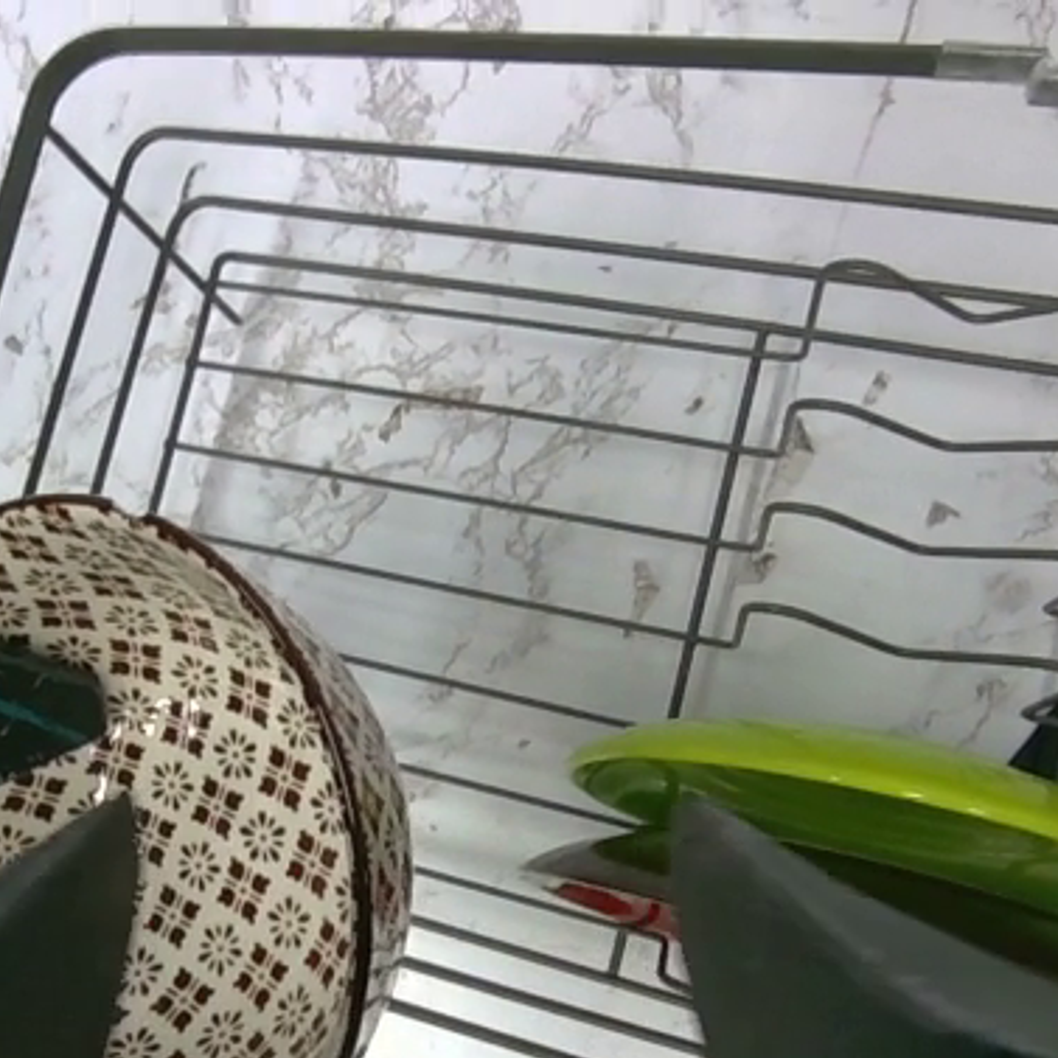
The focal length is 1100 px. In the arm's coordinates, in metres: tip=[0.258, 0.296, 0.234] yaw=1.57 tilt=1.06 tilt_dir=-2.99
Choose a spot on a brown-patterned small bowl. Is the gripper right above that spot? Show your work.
Brown-patterned small bowl: pixel (228, 815)
Where the gripper would land: (589, 850)
Error right in the picture ≈ -0.045 m
Error up in the picture ≈ 0.004 m
Picture right, in the arm's axes = (cos(yaw), sin(yaw)) = (cos(1.57), sin(1.57)) = (0.001, 1.000)
Picture up, in the arm's axes = (-sin(yaw), cos(yaw)) = (-1.000, 0.001)
Move = error right * picture right + error up * picture up = -0.045 * (0.001, 1.000) + 0.004 * (-1.000, 0.001) = (-0.004, -0.045) m
New position = tip + move = (0.258, 0.296) + (-0.004, -0.045) = (0.254, 0.251) m
Length of the move = sqrt((-0.004)^2 + (-0.045)^2) = 0.045 m
Lined up (within 0.02 m)? 0.045 >= 0.02, so no
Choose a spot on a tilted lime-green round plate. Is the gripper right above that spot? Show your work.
Tilted lime-green round plate: pixel (902, 815)
Where the gripper would land: (589, 850)
Error right in the picture ≈ 0.075 m
Error up in the picture ≈ 0.003 m
Picture right, in the arm's axes = (cos(yaw), sin(yaw)) = (cos(1.57), sin(1.57)) = (0.001, 1.000)
Picture up, in the arm's axes = (-sin(yaw), cos(yaw)) = (-1.000, 0.001)
Move = error right * picture right + error up * picture up = 0.075 * (0.001, 1.000) + 0.003 * (-1.000, 0.001) = (-0.003, 0.075) m
New position = tip + move = (0.258, 0.296) + (-0.003, 0.075) = (0.255, 0.371) m
Length of the move = sqrt((-0.003)^2 + 0.075^2) = 0.075 m
Lined up (within 0.02 m)? 0.075 >= 0.02, so no
